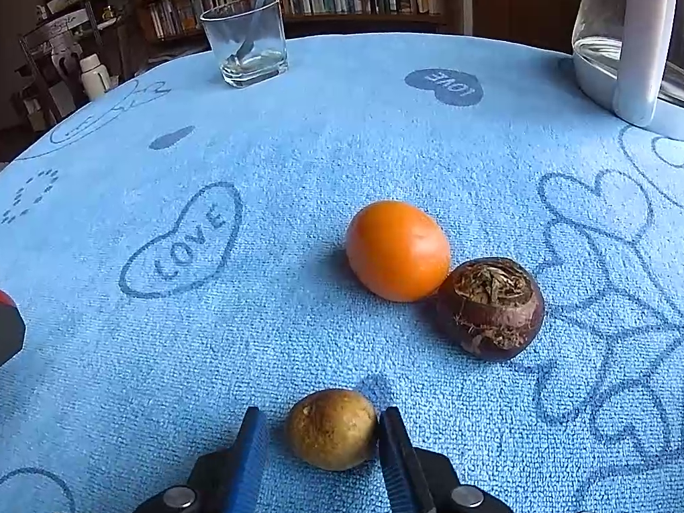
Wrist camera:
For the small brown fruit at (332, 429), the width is 3 centimeters.
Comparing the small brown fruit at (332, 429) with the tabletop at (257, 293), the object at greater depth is the tabletop.
